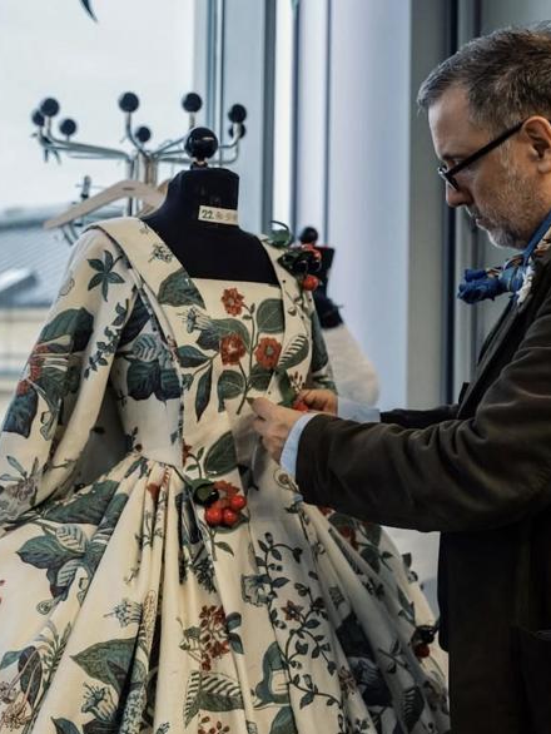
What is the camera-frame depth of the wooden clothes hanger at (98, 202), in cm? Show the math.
Edges: (46, 221), (164, 197)
Real span across the line of sight ≈ 18.8 cm
Apparent span = √((164 - 46)² + (221 - 197)²) = 120 px
Focal length ≈ 1050 px
Distance from the camera = focal length · real span / apparent span = 1050 · 18.8 / 120 = 164.5 cm
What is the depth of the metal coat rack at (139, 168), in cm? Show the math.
Edges: (33, 132), (246, 132)
Real span across the line of sight ≈ 36.6 cm
Apparent span = 246 - 33 = 213 px
Distance from the camera = focal length · real span / apparent span = 1050 · 36.6 / 213 = 180.4 cm
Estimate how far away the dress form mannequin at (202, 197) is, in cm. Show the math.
Edges: (197, 127), (257, 283)
Real span across the line of sight ≈ 20.3 cm
Apparent span = √((257 - 197)² + (283 - 127)²) = 167 px
Distance from the camera = focal length · real span / apparent span = 1050 · 20.3 / 167 = 127.6 cm
